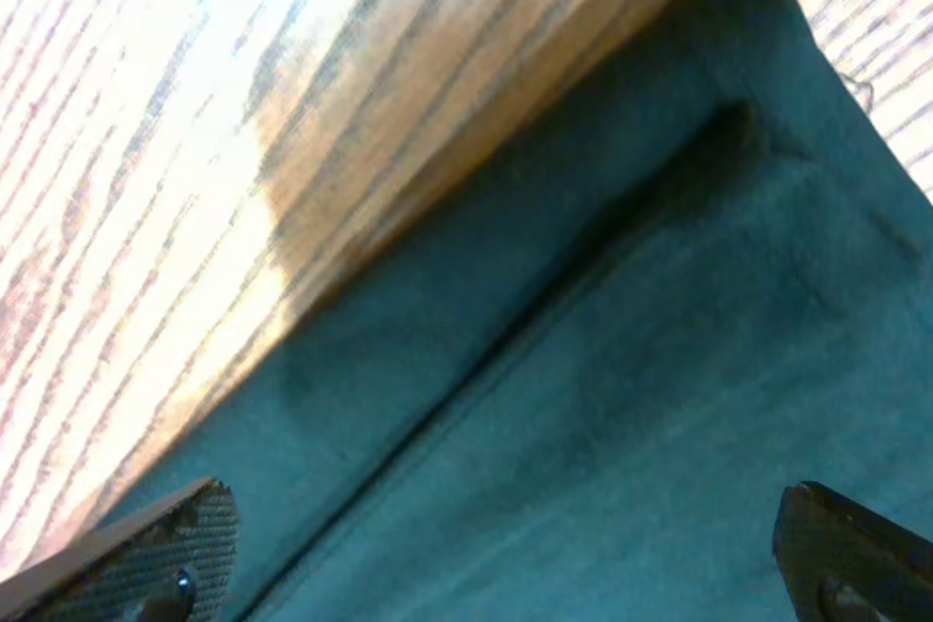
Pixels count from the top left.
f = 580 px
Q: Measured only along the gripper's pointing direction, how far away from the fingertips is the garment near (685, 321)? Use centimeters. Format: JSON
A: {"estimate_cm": 6.7}
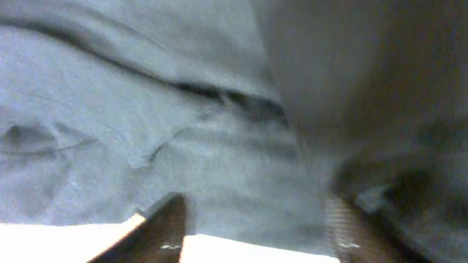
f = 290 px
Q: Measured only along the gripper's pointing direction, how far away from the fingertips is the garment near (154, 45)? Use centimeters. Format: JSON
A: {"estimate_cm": 7.5}
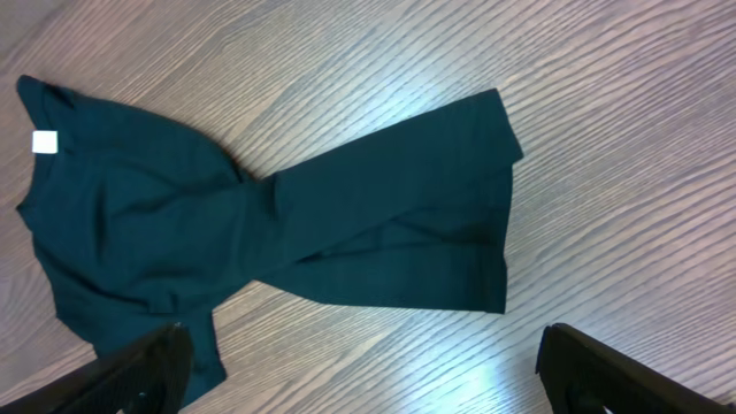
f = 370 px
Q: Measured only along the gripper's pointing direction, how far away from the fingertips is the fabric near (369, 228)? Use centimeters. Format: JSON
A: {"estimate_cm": 27.9}
